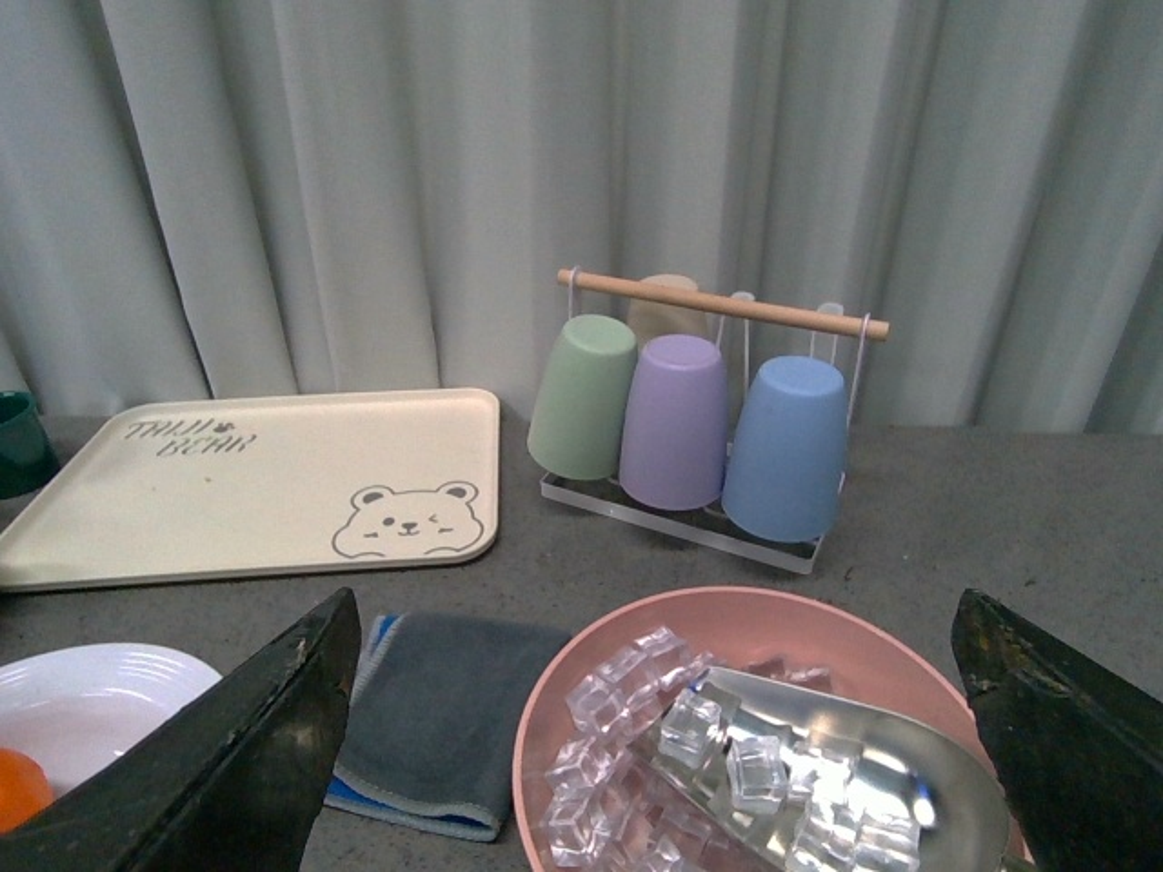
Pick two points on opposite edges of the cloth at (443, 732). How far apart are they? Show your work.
Physical size: about 13.0 cm
Edge pixels: (420, 829), (471, 619)
Size in pixels = sqrt((471 - 420)^2 + (829 - 619)^2) = 216 px
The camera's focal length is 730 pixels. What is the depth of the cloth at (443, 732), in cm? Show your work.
Distance from the camera = focal length * physical size / size in pixels = 730 * 13.0 / 216 = 43.9 cm
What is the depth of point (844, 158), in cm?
61.0
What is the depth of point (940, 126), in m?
0.625
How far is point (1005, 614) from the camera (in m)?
0.091
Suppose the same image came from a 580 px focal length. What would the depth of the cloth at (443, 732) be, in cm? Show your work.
Distance from the camera = focal length * physical size / size in pixels = 580 * 13.0 / 216 = 34.9 cm
